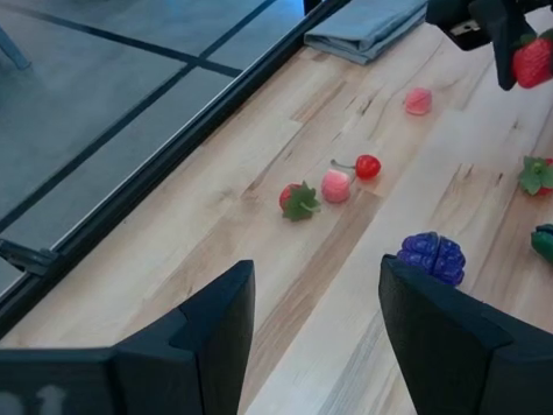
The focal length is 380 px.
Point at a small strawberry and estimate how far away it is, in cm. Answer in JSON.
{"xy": [544, 174], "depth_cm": 31.7}
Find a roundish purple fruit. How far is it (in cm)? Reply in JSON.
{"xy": [430, 252], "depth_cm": 27.4}
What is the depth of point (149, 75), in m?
2.210
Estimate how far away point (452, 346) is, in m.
0.068
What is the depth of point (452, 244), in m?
0.278
